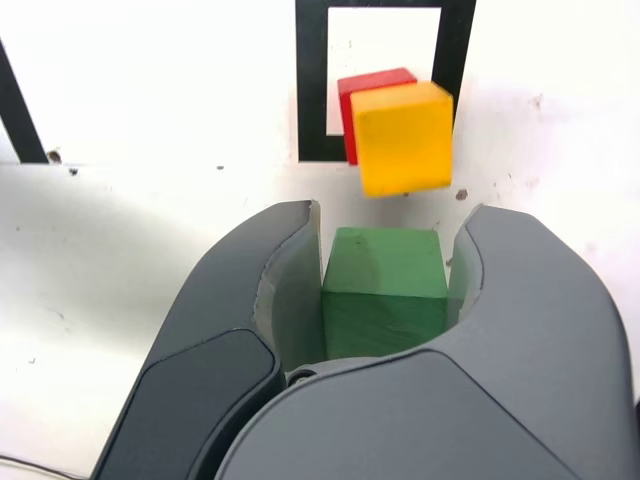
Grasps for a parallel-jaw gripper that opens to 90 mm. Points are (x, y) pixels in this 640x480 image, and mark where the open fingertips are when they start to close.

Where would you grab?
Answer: [[332, 143], [459, 122]]

